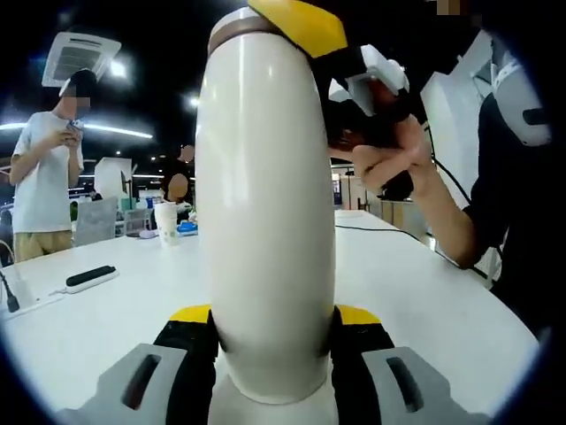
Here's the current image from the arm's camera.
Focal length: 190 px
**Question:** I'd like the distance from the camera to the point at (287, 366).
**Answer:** 2.7in.

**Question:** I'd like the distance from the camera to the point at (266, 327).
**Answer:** 2.7in.

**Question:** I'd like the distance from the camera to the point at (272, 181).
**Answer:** 2.6in.

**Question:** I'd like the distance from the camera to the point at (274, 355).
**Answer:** 2.7in.

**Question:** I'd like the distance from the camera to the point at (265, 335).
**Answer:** 2.7in.

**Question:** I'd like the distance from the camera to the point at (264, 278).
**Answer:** 2.6in.

